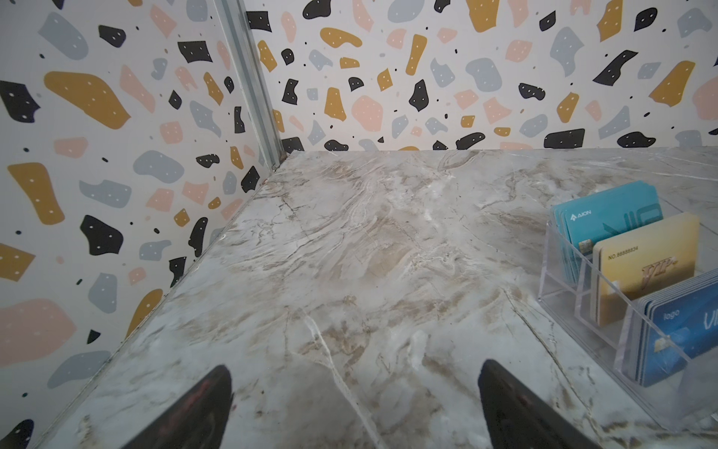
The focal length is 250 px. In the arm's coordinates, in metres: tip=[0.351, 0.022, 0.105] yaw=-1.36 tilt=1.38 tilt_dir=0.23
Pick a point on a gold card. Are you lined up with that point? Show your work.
Gold card: pixel (645, 264)
Spot straight below the gripper: below the image
Gap right in the image ≈ 0.195 m
Gap up in the image ≈ 0.080 m
Image right, in the arm's axes = (cos(yaw), sin(yaw)) = (cos(-1.36), sin(-1.36)) = (0.209, -0.978)
Image up, in the arm's axes = (-sin(yaw), cos(yaw)) = (0.978, 0.209)
Move = gap right * image right + gap up * image up = 0.195 * (0.209, -0.978) + 0.080 * (0.978, 0.209) = (0.119, -0.174) m
Target = tip + move = (0.351, 0.022) + (0.119, -0.174) = (0.470, -0.152) m
Distance to move = sqrt(0.119^2 + (-0.174)^2) = 0.211 m
Lined up (within 0.02 m)? 0.211 >= 0.02, so no
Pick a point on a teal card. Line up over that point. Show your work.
Teal card: pixel (606, 222)
Spot straight below the gripper: below the image
Gap right in the image ≈ 0.187 m
Gap up in the image ≈ 0.110 m
Image right, in the arm's axes = (cos(yaw), sin(yaw)) = (cos(-1.36), sin(-1.36)) = (0.209, -0.978)
Image up, in the arm's axes = (-sin(yaw), cos(yaw)) = (0.978, 0.209)
Move = gap right * image right + gap up * image up = 0.187 * (0.209, -0.978) + 0.110 * (0.978, 0.209) = (0.147, -0.160) m
Target = tip + move = (0.351, 0.022) + (0.147, -0.160) = (0.498, -0.138) m
Distance to move = sqrt(0.147^2 + (-0.160)^2) = 0.217 m
Already lined up (within 0.02 m)? 0.217 >= 0.02, so no
